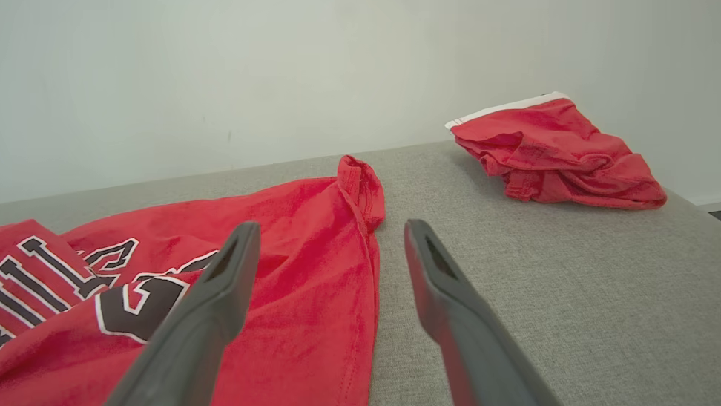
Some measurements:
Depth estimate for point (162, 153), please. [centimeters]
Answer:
Maybe 62.1 centimeters.
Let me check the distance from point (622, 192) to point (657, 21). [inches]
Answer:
That's roughly 18.8 inches.
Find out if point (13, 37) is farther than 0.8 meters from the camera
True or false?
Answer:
False.
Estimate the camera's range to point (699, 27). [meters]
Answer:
About 0.608 meters.
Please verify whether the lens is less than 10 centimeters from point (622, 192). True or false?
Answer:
False.
